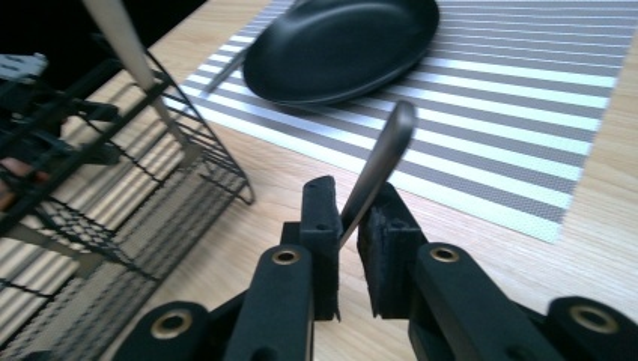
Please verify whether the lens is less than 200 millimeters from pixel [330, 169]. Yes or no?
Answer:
no
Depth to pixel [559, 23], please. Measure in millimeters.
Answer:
296 millimeters or so.
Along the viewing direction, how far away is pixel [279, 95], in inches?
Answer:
That's 12.7 inches.
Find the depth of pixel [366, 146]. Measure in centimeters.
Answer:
That's 28.1 centimeters.
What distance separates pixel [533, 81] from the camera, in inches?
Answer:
Roughly 10.5 inches from the viewpoint.
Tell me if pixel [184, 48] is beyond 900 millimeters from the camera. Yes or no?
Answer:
no
